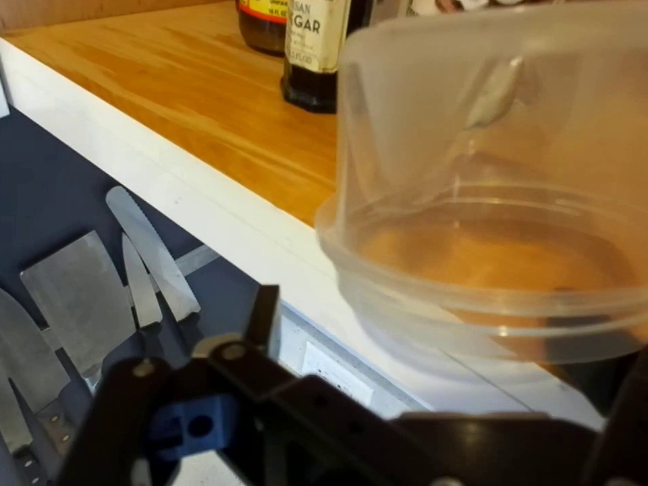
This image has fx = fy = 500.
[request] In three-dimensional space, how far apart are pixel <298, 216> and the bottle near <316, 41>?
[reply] They're about 11.4 centimeters apart.
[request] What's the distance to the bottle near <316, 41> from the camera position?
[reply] The depth is 26.6 centimeters.
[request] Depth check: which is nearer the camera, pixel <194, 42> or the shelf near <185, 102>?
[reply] The shelf near <185, 102> is nearer.
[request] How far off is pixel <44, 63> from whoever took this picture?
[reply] Roughly 29.5 centimeters from the viewpoint.
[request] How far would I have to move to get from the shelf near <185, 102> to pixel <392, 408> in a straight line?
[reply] About 55.3 centimeters, straight-line.
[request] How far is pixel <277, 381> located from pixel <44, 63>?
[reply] I'd say 28.5 centimeters.
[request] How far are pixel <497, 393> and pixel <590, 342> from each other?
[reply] Estimated: 4.9 centimeters.
